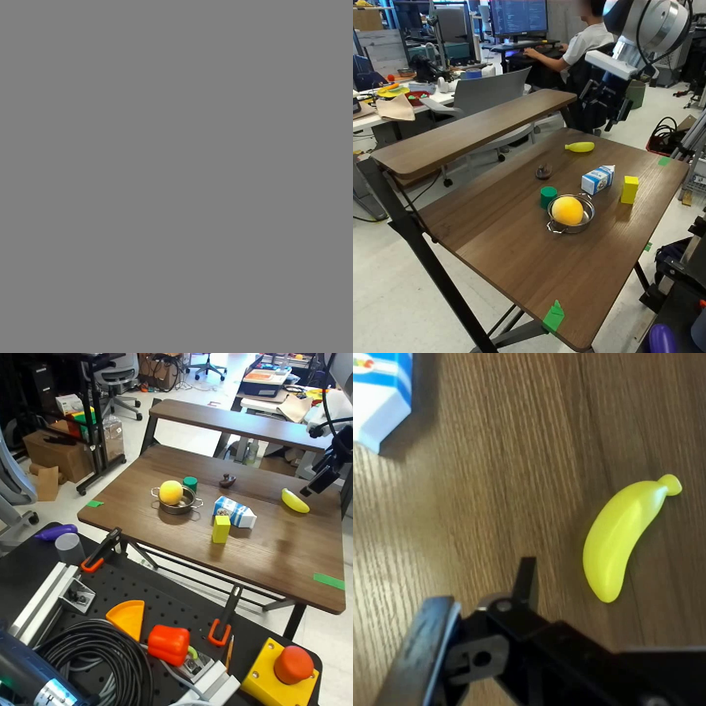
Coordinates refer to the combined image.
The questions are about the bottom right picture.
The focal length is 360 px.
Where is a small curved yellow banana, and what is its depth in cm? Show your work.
Position in the image: (619, 534)
Edge pixels: (589, 586), (653, 481)
Size in pixels = √((653 - 589)² + (586 - 481)²) = 123 px
Real size ≈ 9.2 cm
Distance from the camera = focal length · real size / size in pixels = 360 · 9.2 / 123 = 26.9 cm
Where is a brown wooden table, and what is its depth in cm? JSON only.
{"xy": [479, 475], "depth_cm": 24.9}
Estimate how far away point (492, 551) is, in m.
0.25
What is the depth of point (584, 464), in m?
0.27
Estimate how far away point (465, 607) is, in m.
0.25
